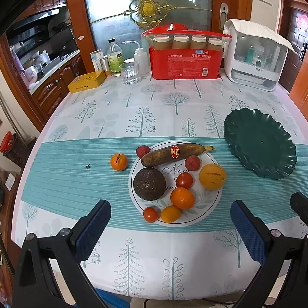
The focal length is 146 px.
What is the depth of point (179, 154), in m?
0.30
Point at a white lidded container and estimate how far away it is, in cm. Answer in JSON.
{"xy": [255, 57], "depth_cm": 40.4}
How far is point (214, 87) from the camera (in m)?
0.50
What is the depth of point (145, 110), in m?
0.43
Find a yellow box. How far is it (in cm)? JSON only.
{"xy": [87, 81], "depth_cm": 52.1}
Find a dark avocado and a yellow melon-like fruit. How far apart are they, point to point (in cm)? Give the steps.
Dark avocado: at (149, 184), depth ~ 24.9 cm
Yellow melon-like fruit: at (212, 176), depth ~ 25.9 cm
Offset in the image plane ~ 11.4 cm
Depth offset = 25.9 - 24.9 = 1.0 cm
Distance = sqrt(offset in the image plane**2 + depth offset**2) = sqrt(11.4**2 + 1.0**2) = 11.4 cm
